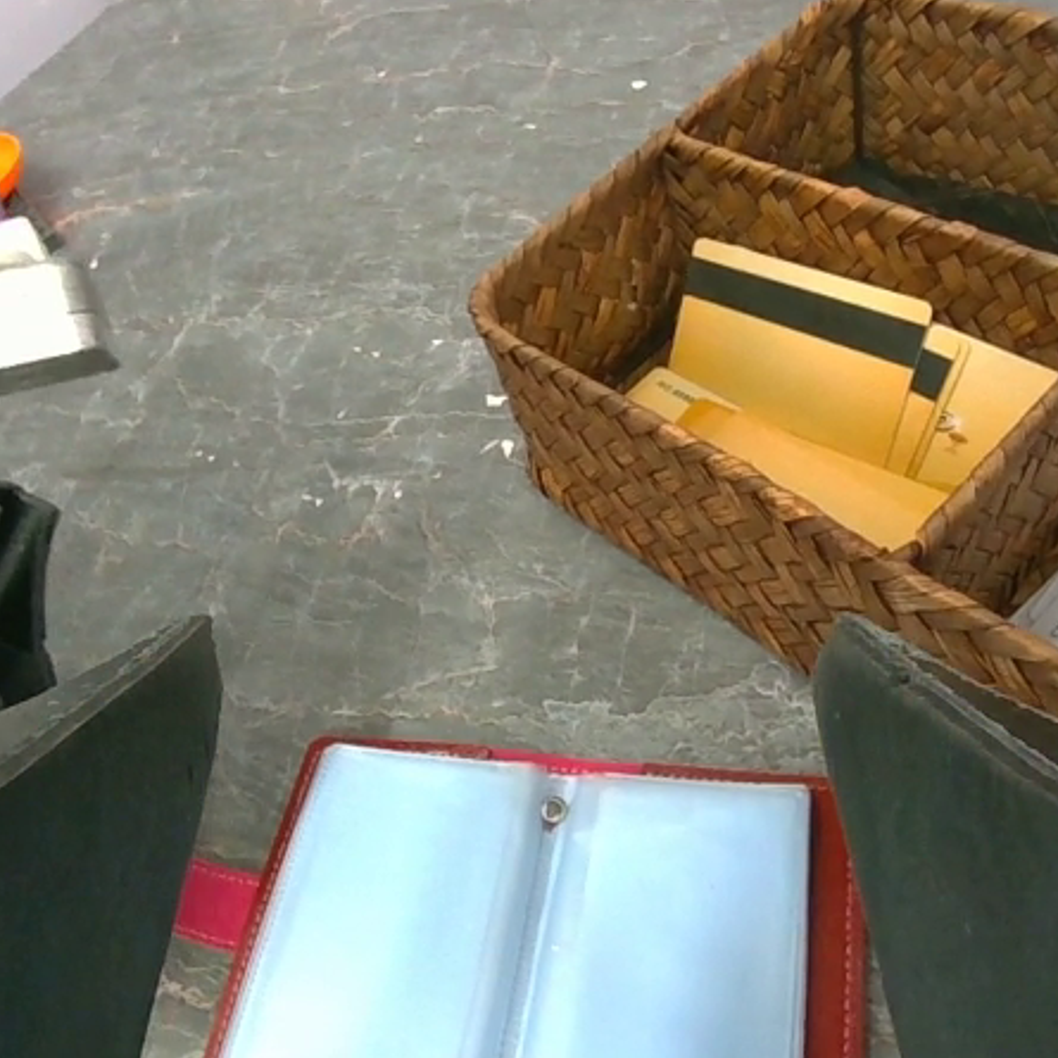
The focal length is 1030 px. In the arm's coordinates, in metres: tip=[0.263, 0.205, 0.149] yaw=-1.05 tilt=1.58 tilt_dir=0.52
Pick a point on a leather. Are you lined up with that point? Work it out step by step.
Leather: at (838, 956)
Where the gripper would land, going straight down: (663, 923)
Gap right in the image ≈ 0.039 m
Gap up in the image ≈ -0.010 m
Image right, in the arm's axes = (cos(yaw), sin(yaw)) = (cos(-1.05), sin(-1.05)) = (0.498, -0.867)
Image up, in the arm's axes = (-sin(yaw), cos(yaw)) = (0.867, 0.498)
Move = gap right × image right + gap up × image up = 0.039 × (0.498, -0.867) + (-0.010) × (0.867, 0.498) = (0.011, -0.039) m
Target = tip + move = (0.263, 0.205) + (0.011, -0.039) = (0.274, 0.166) m
Distance to move = √(0.011² + (-0.039)²) = 0.041 m
Lined up (within 0.02 m)? 0.041 ≥ 0.02, so no
